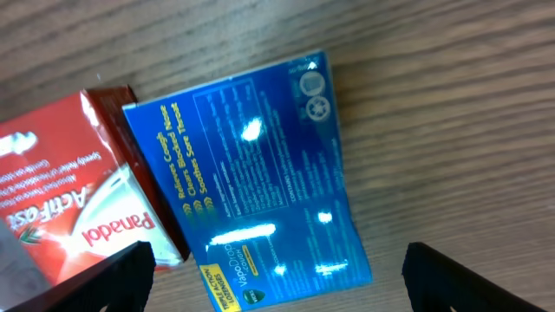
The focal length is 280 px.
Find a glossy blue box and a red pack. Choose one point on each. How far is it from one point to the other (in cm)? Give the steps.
Glossy blue box: pixel (238, 135), depth: about 10.9 cm
Red pack: pixel (78, 189), depth: about 12.0 cm
Offset in the image plane: about 7.4 cm
Depth offset = 12.0 - 10.9 = 1.1 cm
Distance = sqrt(offset in the image plane^2 + depth offset^2) = sqrt(7.4^2 + 1.1^2) = 7.5 cm
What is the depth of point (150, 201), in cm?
12.4
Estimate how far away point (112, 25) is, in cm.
12.5
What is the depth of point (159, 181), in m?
0.116
